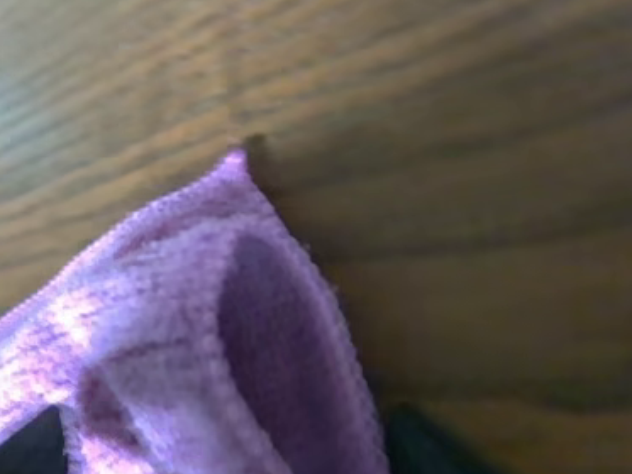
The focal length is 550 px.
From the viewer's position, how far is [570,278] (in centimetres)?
9.0

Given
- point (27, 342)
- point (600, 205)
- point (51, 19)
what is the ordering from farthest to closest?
point (51, 19), point (27, 342), point (600, 205)

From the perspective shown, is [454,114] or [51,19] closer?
[454,114]

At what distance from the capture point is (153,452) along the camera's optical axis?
9.3 centimetres

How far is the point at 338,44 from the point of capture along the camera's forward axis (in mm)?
108

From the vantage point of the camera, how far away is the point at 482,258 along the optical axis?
96 millimetres

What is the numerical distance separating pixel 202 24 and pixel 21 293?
9.1 cm

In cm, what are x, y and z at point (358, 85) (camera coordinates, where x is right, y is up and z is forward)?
(0.7, 2.8, 10.6)

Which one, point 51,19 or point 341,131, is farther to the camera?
point 51,19

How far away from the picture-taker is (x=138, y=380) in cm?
9.1

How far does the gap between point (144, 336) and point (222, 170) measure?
42mm

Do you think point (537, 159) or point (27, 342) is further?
point (27, 342)

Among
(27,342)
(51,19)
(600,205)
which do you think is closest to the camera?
(600,205)

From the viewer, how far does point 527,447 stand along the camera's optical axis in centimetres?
9.2

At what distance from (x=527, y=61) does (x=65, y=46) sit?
0.377 feet

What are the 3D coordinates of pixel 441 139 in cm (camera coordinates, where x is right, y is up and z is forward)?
(2.1, 1.7, 9.9)

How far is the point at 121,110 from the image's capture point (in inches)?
5.19

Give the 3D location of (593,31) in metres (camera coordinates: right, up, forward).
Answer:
(0.041, 0.031, 0.091)

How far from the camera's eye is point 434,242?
0.325 ft

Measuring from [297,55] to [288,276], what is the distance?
0.046 metres

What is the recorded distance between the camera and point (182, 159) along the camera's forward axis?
0.403ft
